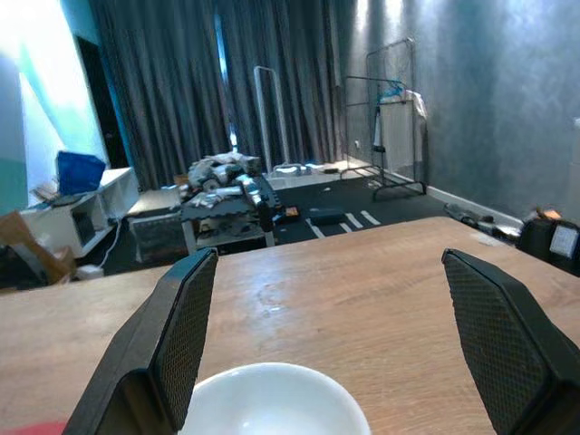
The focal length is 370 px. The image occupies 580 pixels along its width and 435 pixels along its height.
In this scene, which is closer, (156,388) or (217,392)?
(156,388)

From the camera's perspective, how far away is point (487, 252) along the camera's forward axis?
0.578m

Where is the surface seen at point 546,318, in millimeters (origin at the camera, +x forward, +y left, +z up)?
(73, -51, -22)

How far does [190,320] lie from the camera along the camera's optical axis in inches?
3.31

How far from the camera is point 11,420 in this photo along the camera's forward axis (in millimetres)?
355

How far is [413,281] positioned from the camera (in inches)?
20.58

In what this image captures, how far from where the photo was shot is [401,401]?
1.039ft

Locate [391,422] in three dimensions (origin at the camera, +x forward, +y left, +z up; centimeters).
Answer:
(29.6, -8.1, -17.3)

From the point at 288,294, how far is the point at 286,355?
5.15 inches

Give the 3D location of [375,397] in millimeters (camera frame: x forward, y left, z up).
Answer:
(324, -74, -166)

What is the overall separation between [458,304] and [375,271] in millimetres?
474

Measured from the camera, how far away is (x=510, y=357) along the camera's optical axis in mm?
75

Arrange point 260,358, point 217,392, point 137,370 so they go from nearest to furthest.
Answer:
point 137,370 < point 217,392 < point 260,358

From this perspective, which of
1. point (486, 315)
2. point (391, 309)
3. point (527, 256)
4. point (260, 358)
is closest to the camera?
point (486, 315)

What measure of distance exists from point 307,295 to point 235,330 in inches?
4.51

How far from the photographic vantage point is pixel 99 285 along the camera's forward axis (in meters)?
0.626

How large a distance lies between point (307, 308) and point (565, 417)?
1.386 ft

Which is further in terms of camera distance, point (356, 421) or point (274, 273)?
point (274, 273)

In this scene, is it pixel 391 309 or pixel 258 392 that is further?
pixel 391 309

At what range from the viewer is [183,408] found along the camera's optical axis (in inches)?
3.06

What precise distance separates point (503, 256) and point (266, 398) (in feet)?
1.432

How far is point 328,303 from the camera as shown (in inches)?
19.41

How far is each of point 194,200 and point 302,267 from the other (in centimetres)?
138.4
